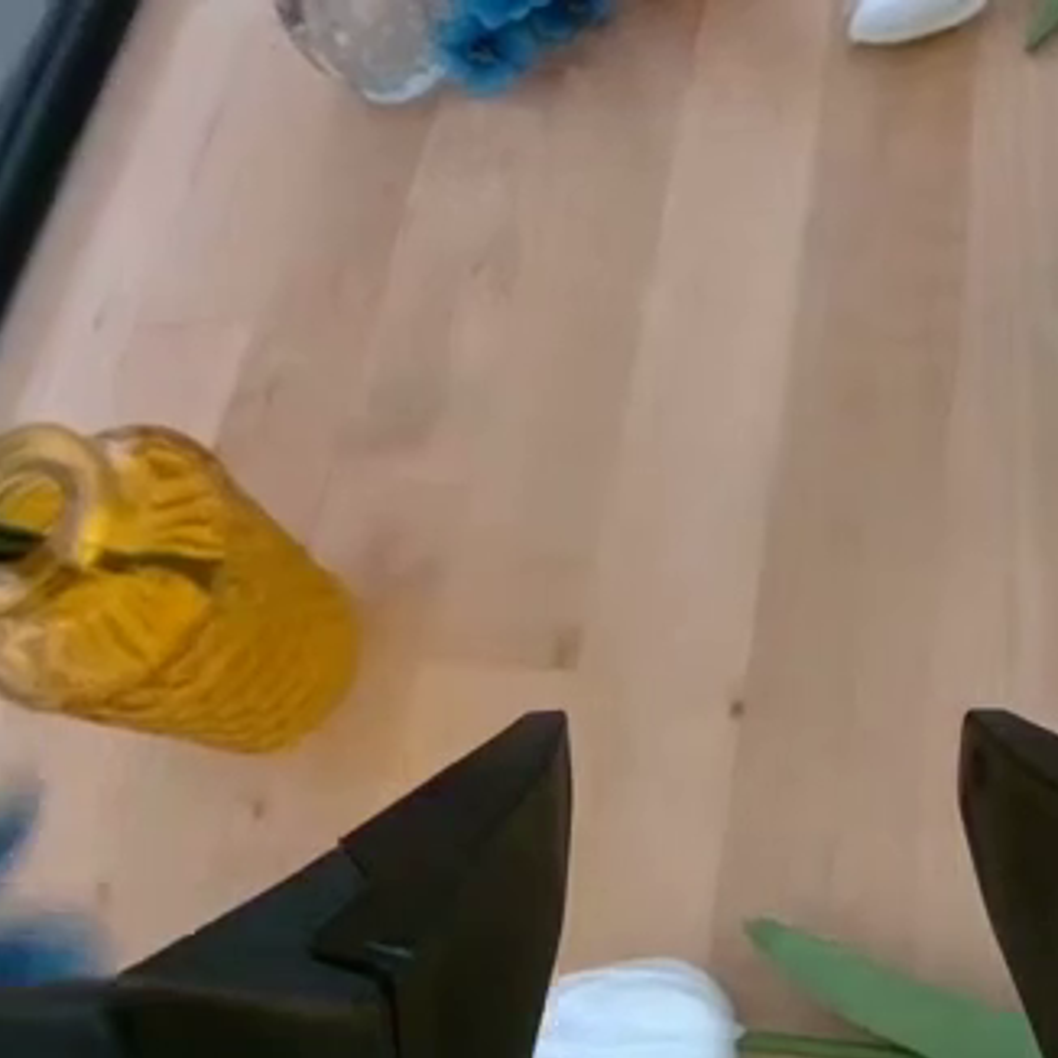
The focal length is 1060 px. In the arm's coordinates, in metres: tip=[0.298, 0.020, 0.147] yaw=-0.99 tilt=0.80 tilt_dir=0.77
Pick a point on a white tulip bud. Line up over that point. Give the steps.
White tulip bud: at (637, 1036)
Going straight down, the gripper lands at: (840, 939)
Error right in the image: about -0.043 m
Error up in the image: about -0.021 m
Image right, in the arm's axes = (cos(yaw), sin(yaw)) = (cos(-0.99), sin(-0.99)) = (0.549, -0.836)
Image up, in the arm's axes = (-sin(yaw), cos(yaw)) = (0.836, 0.549)
Move = error right * image right + error up * image up = -0.043 * (0.549, -0.836) + (-0.021) * (0.836, 0.549) = (-0.041, 0.024) m
New position = tip + move = (0.298, 0.020) + (-0.041, 0.024) = (0.257, 0.044) m
Length of the move = sqrt((-0.041)^2 + 0.024^2) = 0.048 m
Lined up before moving (within 0.02 m)? 0.048 >= 0.02, so no
